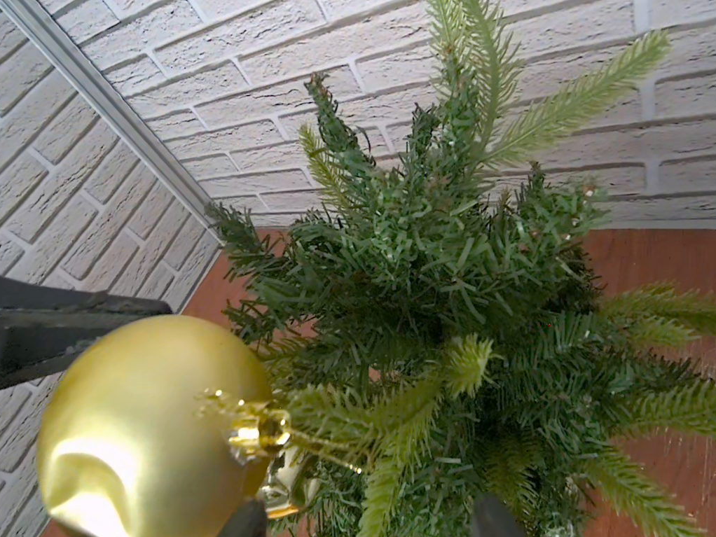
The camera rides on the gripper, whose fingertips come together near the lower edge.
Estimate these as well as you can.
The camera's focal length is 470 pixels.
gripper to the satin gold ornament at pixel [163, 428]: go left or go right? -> left
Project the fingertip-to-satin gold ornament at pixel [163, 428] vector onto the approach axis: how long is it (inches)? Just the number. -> 0.6
